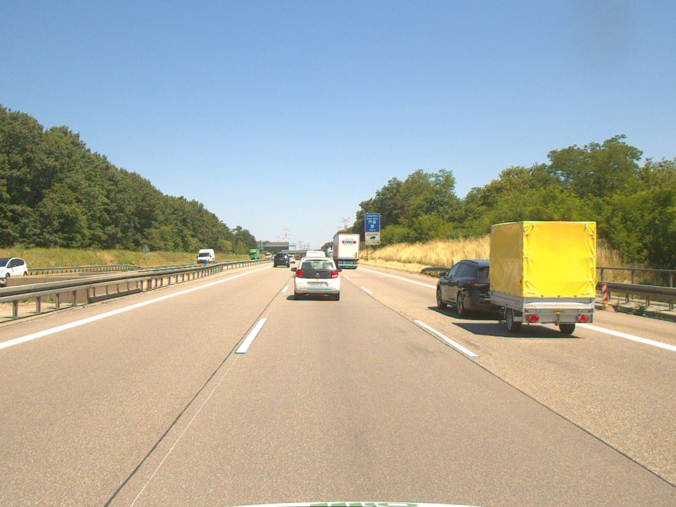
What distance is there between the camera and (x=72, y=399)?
7.11 m

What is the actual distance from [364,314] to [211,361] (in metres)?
8.59

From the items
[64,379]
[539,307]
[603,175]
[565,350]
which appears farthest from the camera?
[603,175]

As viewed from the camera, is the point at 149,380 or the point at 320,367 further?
the point at 320,367

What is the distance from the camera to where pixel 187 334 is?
13.1 meters

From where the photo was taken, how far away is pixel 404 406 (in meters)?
7.05

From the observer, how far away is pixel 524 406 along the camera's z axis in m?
7.22

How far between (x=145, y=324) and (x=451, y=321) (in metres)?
7.20

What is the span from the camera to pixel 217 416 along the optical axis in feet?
21.3

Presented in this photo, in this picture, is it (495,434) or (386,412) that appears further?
(386,412)

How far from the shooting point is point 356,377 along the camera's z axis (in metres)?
8.76

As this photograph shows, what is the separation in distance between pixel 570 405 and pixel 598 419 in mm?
675

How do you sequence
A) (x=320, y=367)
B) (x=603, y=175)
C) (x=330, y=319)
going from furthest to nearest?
(x=603, y=175) > (x=330, y=319) > (x=320, y=367)

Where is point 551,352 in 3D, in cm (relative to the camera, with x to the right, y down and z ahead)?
(358, 158, 1149)

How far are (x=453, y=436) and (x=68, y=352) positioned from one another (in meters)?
7.03

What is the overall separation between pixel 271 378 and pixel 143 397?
175 cm

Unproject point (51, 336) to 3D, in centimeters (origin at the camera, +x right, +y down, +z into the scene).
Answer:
(-532, 148, 1260)

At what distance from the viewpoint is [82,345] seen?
447 inches

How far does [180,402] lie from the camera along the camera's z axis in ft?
23.3

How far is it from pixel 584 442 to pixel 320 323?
10.2 metres

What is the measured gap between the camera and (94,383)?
806cm

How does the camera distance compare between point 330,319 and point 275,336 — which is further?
point 330,319

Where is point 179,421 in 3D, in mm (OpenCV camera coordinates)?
(-1439, 1456, 6176)
